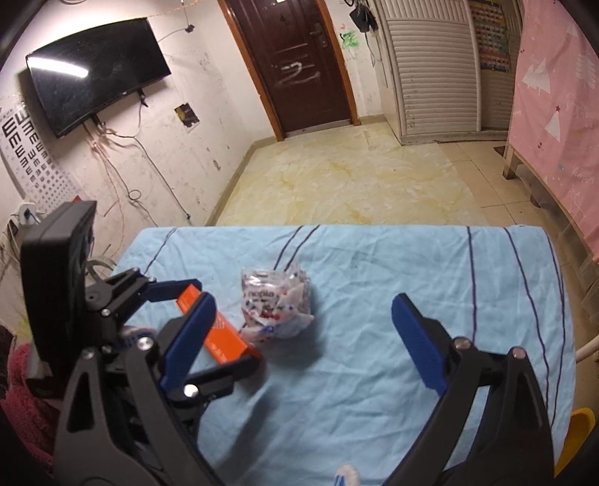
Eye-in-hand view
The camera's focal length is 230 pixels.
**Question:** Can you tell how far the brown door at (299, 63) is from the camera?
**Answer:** Looks like 5.8 feet.

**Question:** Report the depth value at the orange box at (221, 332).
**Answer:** About 0.5 feet from the camera.

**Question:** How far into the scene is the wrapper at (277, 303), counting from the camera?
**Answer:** Estimated at 0.5 feet.

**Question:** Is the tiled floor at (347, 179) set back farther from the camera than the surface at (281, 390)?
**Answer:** Yes.

